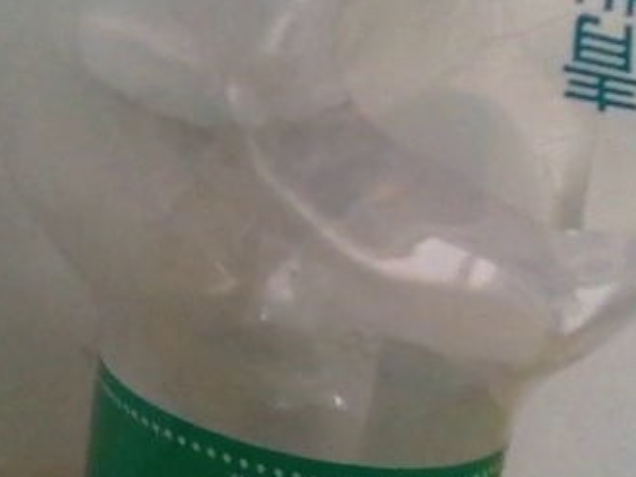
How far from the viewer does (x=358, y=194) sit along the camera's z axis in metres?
0.101

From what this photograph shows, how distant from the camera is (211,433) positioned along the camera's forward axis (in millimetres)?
65

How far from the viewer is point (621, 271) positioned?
13.3cm

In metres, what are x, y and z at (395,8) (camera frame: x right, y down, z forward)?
(0.011, -0.032, 0.106)

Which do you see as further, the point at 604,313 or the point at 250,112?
the point at 604,313

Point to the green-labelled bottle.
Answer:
(383, 265)

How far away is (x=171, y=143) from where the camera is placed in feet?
0.303

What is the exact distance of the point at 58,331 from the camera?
0.290ft

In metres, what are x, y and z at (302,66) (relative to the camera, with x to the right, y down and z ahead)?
(-0.002, -0.023, 0.100)

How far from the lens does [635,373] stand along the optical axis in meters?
0.140

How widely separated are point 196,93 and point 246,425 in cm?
4.5

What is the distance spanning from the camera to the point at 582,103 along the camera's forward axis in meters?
0.124

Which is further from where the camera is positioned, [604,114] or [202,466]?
[604,114]

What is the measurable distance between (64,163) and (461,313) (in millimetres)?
59

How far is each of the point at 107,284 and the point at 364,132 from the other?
39 mm

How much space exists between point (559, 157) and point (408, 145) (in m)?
0.030

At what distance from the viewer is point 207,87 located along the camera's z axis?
0.308 ft

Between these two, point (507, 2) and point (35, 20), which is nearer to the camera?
point (35, 20)
